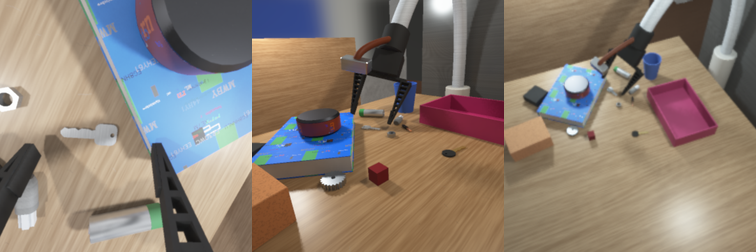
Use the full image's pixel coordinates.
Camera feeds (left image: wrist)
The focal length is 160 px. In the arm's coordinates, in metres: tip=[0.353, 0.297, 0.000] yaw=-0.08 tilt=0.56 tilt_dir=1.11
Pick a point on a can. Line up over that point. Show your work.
Can: at (213, 11)
Where the gripper would land: (93, 138)
Offset right in the image ≈ 0.062 m
Offset up in the image ≈ 0.082 m
Image right, in the arm's axes = (cos(yaw), sin(yaw)) = (cos(-0.08), sin(-0.08)) = (0.997, -0.080)
Image up, in the arm's axes = (-sin(yaw), cos(yaw)) = (0.080, 0.997)
Move = offset right × image right + offset up × image up = 0.062 × (0.997, -0.080) + 0.082 × (0.080, 0.997) = (0.068, 0.077) m
Target = tip + move = (0.353, 0.297) + (0.068, 0.077) = (0.421, 0.374) m
Distance to move = √(0.068² + 0.077²) = 0.103 m
Already lined up (within 0.02 m)? 0.103 ≥ 0.02, so no
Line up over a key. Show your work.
Key: at (95, 134)
Where the gripper would land: (93, 138)
Offset right in the image ≈ 0.003 m
Offset up in the image ≈ 0.005 m
Image right, in the arm's axes = (cos(yaw), sin(yaw)) = (cos(-0.08), sin(-0.08)) = (0.997, -0.080)
Image up, in the arm's axes = (-sin(yaw), cos(yaw)) = (0.080, 0.997)
Move = offset right × image right + offset up × image up = 0.003 × (0.997, -0.080) + 0.005 × (0.080, 0.997) = (0.003, 0.005) m
Target = tip + move = (0.353, 0.297) + (0.003, 0.005) = (0.356, 0.302) m
Distance to move = √(0.003² + 0.005²) = 0.006 m
Already lined up (within 0.02 m)? 0.006 < 0.02, so yes
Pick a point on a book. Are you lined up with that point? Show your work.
Book: at (172, 96)
Where the gripper would land: (93, 138)
Offset right in the image ≈ 0.060 m
Offset up in the image ≈ 0.038 m
Image right, in the arm's axes = (cos(yaw), sin(yaw)) = (cos(-0.08), sin(-0.08)) = (0.997, -0.080)
Image up, in the arm's axes = (-sin(yaw), cos(yaw)) = (0.080, 0.997)
Move = offset right × image right + offset up × image up = 0.060 × (0.997, -0.080) + 0.038 × (0.080, 0.997) = (0.063, 0.033) m
Target = tip + move = (0.353, 0.297) + (0.063, 0.033) = (0.416, 0.330) m
Distance to move = √(0.063² + 0.033²) = 0.071 m
Lined up (within 0.02 m)? 0.071 ≥ 0.02, so no
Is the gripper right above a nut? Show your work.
Nut: at (0, 101)
Where the gripper would land: (93, 138)
Offset right in the image ≈ -0.066 m
Offset up in the image ≈ 0.037 m
Image right, in the arm's axes = (cos(yaw), sin(yaw)) = (cos(-0.08), sin(-0.08)) = (0.997, -0.080)
Image up, in the arm's axes = (-sin(yaw), cos(yaw)) = (0.080, 0.997)
Move = offset right × image right + offset up × image up = -0.066 × (0.997, -0.080) + 0.037 × (0.080, 0.997) = (-0.063, 0.042) m
Target = tip + move = (0.353, 0.297) + (-0.063, 0.042) = (0.290, 0.339) m
Distance to move = √((-0.063)² + 0.042²) = 0.076 m
Lined up (within 0.02 m)? 0.076 ≥ 0.02, so no
